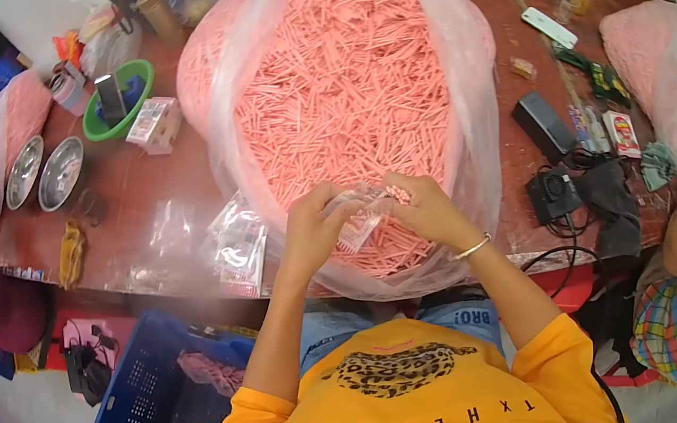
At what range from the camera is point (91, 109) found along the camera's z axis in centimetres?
61.5

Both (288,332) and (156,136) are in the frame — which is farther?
(156,136)

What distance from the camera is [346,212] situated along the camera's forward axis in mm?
389

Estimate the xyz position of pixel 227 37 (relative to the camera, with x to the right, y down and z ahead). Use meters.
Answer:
(-0.202, -0.315, 0.506)

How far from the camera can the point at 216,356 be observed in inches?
31.37

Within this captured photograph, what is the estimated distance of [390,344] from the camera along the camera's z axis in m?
0.423

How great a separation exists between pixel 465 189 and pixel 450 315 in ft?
0.872

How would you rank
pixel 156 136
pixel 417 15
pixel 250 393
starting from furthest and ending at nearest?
1. pixel 156 136
2. pixel 417 15
3. pixel 250 393

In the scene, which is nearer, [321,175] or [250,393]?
[250,393]

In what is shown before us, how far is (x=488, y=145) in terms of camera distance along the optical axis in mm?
430

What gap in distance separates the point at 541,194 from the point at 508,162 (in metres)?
0.093

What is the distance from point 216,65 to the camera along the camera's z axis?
0.502 metres

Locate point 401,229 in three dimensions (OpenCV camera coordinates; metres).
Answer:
(0.094, 0.027, 0.482)

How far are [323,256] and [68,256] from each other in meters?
0.642

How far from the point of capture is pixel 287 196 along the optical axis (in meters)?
0.500

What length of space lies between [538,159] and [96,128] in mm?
943

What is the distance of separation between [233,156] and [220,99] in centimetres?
9.6

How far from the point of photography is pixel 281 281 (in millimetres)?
370

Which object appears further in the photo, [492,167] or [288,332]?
[492,167]

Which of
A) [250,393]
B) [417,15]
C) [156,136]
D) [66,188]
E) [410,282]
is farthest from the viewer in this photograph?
[66,188]

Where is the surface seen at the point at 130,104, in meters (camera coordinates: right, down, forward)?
(-0.472, -0.240, 0.599)

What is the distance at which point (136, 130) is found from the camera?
22.06 inches

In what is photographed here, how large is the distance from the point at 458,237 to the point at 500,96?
14.08 inches
